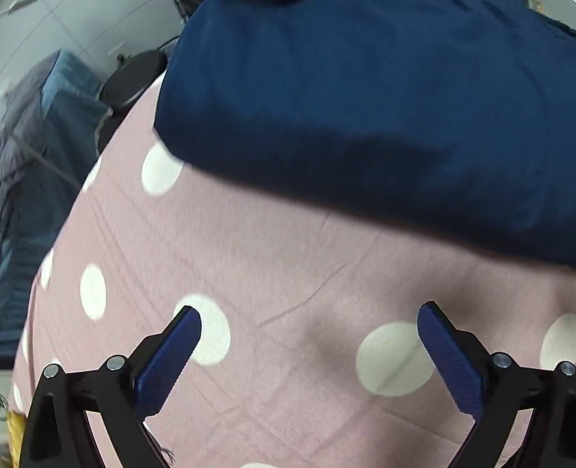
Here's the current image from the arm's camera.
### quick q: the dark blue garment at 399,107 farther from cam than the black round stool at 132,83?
no

